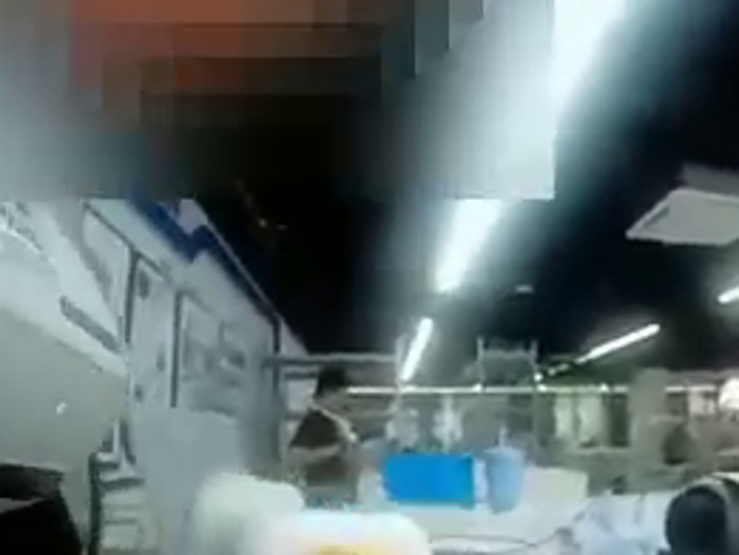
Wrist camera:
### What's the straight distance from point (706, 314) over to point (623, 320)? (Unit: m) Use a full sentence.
The estimated distance from point (623, 320) to point (706, 314) is 0.812 m.

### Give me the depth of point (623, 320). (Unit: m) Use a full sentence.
Measured from the camera, point (623, 320) is 5.415 m away.

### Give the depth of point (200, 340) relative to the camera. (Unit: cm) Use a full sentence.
Point (200, 340) is at a depth of 379.8 cm.

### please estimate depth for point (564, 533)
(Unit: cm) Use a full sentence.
The estimated depth of point (564, 533) from the camera is 72.9 cm.

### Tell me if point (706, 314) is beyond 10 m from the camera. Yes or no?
no

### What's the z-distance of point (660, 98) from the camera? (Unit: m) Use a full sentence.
Measured from the camera, point (660, 98) is 2.814 m away.

